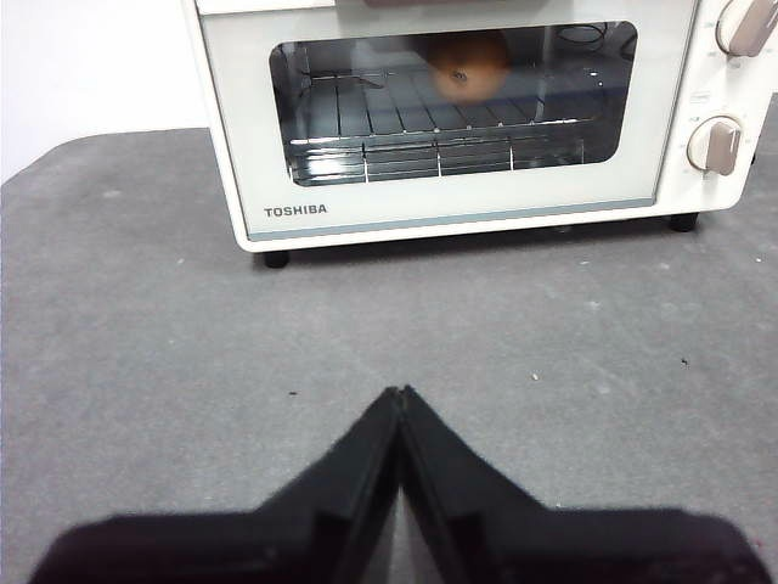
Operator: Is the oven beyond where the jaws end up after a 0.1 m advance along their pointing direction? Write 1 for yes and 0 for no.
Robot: 1
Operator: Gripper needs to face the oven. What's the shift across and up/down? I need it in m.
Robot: right: 0.066 / up: 0.032
